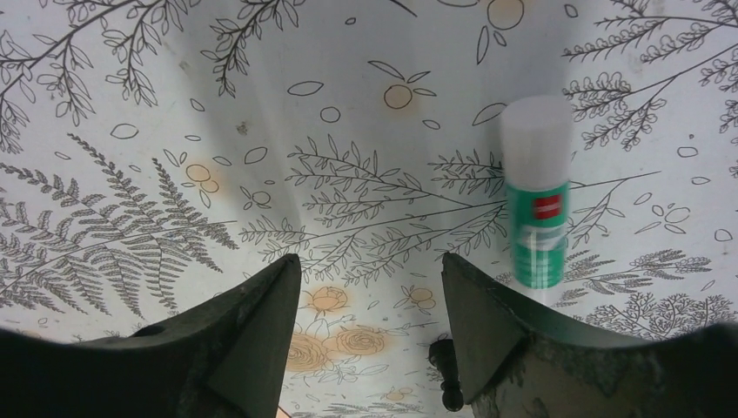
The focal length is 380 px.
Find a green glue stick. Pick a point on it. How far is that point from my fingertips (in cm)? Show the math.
Where the fingertips would meet: pixel (370, 259), depth ≈ 14.9 cm
Green glue stick: pixel (536, 117), depth ≈ 11.7 cm
Forward = object depth − fingertip depth = 11.7 − 14.9 = -3.2 cm
Right of the fingertips ≈ 5.2 cm
Down from the fingertips ≈ -4.8 cm
Distance = √(forward² + right² + down²) = √((-3.2)² + 5.2² + (-4.8)²) = 7.8 cm
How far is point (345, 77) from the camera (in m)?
0.114
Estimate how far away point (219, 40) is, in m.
0.108
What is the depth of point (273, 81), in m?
0.115
